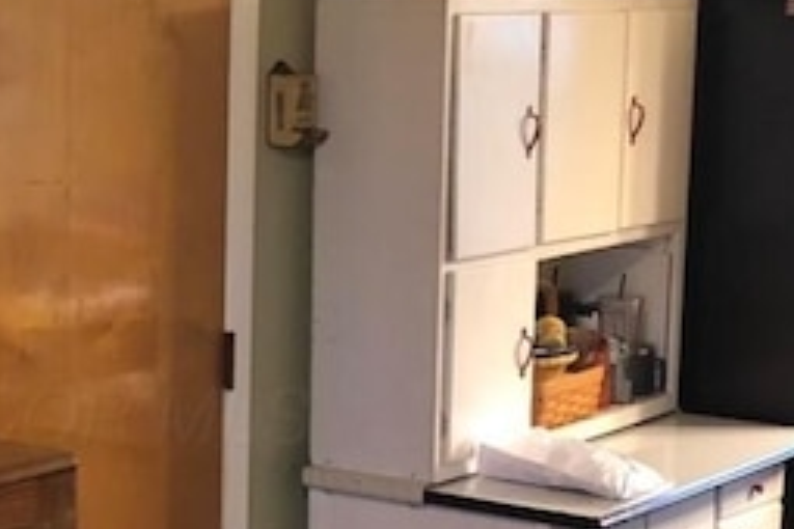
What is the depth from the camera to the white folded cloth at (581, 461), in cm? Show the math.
Opposite edges: (477, 449), (666, 482)
Physical span across the view ≈ 34.6 cm
Span in pixels = √((666 - 477)² + (482 - 449)²) = 192 px
Focal length ≈ 2090 px
Distance from the camera = focal length × physical span / span in pixels = 2090 × 34.6 / 192 = 376.6 cm
